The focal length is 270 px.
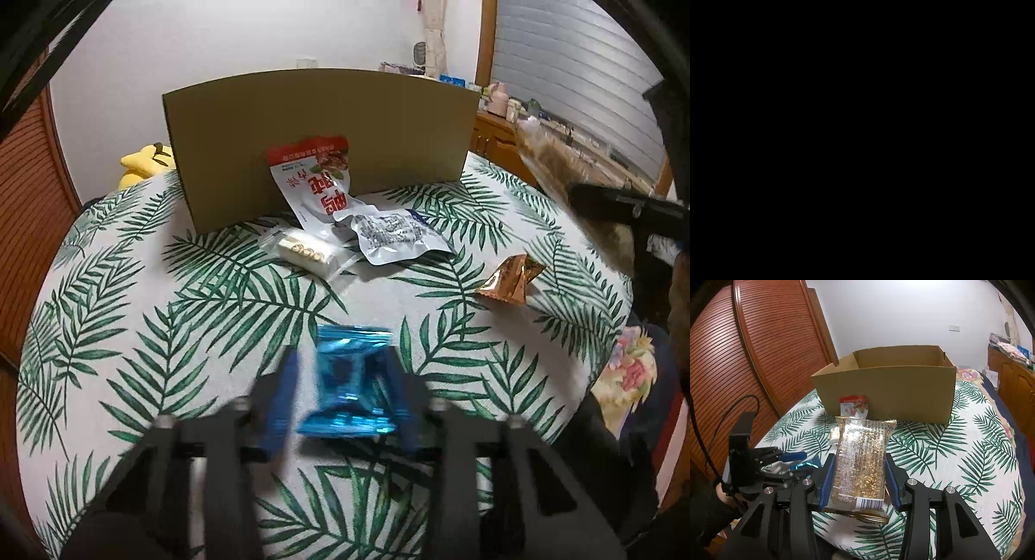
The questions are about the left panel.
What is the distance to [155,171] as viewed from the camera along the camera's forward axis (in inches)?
24.81

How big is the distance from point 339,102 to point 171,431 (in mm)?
223

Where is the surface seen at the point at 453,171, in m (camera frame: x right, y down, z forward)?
(0.136, -0.141, 0.284)

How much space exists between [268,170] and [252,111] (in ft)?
0.169

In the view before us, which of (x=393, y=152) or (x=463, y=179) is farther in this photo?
(x=463, y=179)

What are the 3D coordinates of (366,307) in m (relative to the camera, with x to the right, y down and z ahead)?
(0.014, 0.013, 0.156)

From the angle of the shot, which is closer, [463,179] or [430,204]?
[430,204]

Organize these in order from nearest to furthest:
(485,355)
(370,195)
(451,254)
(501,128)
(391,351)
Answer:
(391,351)
(485,355)
(451,254)
(370,195)
(501,128)

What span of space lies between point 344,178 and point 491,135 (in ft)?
4.805

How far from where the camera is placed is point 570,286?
0.177 metres

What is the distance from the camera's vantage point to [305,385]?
0.397 ft

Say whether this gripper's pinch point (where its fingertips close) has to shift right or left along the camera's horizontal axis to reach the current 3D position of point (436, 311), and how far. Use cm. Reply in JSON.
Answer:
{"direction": "right", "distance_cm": 5.8}

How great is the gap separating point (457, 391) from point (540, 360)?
0.224 ft

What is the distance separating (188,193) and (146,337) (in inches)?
4.33

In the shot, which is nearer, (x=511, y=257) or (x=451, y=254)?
(x=511, y=257)

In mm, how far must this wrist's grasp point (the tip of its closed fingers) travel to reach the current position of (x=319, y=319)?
27

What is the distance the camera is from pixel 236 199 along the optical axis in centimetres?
19.4

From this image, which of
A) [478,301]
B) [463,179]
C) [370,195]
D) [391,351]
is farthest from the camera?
[463,179]

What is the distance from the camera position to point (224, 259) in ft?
0.586

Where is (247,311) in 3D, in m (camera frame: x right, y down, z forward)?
(-0.057, 0.015, 0.150)

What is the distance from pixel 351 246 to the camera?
0.195m

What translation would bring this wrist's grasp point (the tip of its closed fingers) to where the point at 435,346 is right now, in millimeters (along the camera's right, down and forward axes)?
(51, -1, 8)

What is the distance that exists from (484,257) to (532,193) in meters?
0.250

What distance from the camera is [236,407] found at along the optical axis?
0.077 m

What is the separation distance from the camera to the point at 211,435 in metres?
0.063

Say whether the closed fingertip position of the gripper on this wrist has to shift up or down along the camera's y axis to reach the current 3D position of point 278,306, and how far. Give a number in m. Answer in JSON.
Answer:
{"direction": "up", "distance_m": 0.023}

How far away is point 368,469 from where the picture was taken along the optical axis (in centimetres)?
9.2
